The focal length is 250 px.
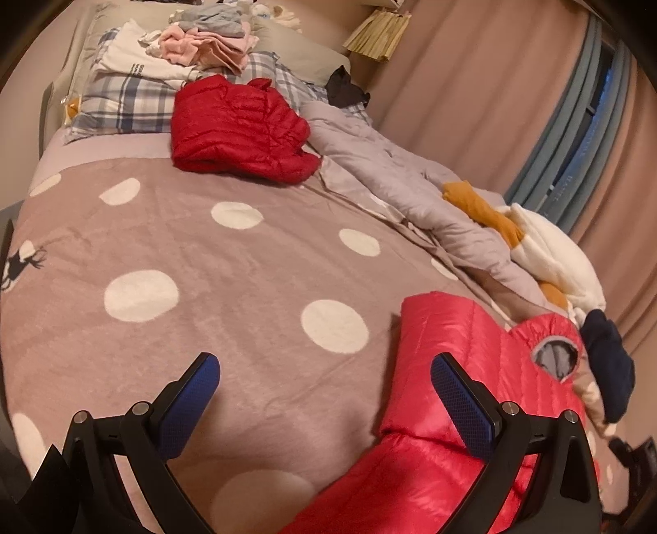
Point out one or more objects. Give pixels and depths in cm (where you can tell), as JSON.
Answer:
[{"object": "navy garment", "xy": [607, 369]}, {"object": "jacket", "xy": [451, 341], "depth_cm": 18.3}, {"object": "grey duvet", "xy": [390, 172], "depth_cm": 62.2}, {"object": "plaid pillow", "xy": [122, 106]}, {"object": "dotted bedspread", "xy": [246, 287], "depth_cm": 22.5}]

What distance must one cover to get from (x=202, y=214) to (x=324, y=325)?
19.7cm

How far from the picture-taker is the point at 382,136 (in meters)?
0.879

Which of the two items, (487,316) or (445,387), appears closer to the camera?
(445,387)

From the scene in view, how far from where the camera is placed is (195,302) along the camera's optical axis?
18.9cm

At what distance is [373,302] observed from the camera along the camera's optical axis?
11.18 inches

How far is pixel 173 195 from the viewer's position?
0.909ft

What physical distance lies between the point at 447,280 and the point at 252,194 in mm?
350

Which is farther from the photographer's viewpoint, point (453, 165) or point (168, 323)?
point (453, 165)

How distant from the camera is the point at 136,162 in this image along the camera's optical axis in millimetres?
299

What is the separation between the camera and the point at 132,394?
0.375ft

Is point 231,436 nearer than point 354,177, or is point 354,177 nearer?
point 231,436

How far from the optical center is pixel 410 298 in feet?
0.824

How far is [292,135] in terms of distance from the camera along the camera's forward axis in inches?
17.12

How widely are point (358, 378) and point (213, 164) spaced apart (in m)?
0.369

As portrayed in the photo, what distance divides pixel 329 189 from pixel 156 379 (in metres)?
0.446

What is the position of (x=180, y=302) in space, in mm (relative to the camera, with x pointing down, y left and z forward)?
(16, 119, 182)

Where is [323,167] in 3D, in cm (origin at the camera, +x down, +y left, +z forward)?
(-27.6, 0.8, 56.7)
